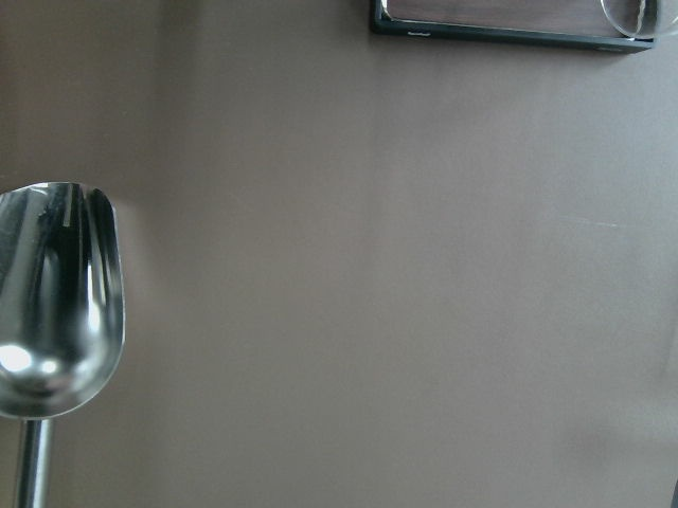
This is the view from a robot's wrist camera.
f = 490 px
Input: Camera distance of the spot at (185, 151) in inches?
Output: About 13.2 inches.
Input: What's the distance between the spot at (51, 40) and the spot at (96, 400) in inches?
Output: About 9.6 inches.
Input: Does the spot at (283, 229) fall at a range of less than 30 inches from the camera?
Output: Yes.
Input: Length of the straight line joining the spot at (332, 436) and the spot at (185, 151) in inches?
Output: About 9.3 inches.
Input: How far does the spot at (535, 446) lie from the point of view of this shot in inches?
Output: About 16.1 inches.
